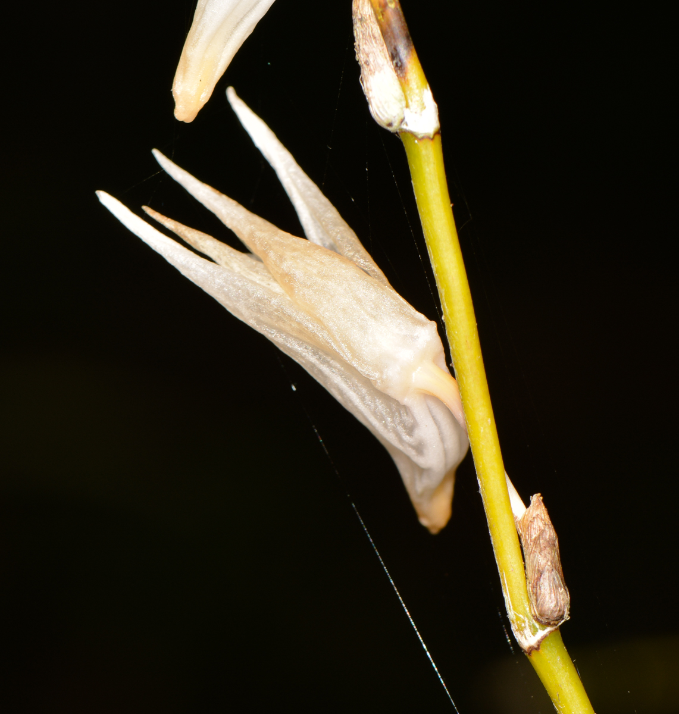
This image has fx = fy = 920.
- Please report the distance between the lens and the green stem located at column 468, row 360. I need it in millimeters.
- 59 millimeters
